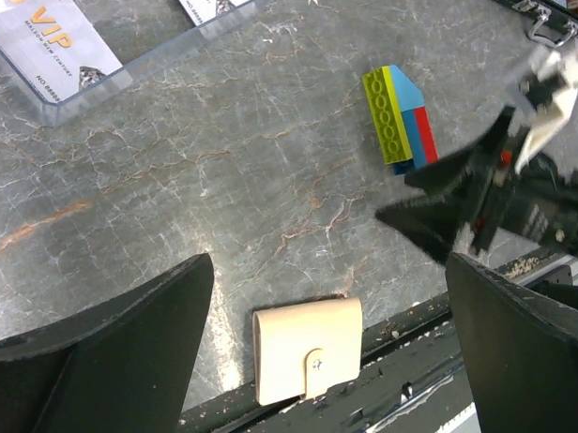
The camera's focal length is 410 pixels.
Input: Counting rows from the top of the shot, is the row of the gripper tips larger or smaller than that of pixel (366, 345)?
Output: smaller
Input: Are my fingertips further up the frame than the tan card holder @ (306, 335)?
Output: yes
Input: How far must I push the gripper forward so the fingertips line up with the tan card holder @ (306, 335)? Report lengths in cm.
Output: 5.8 cm
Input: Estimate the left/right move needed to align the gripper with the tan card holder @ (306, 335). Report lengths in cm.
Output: 2.1 cm to the left
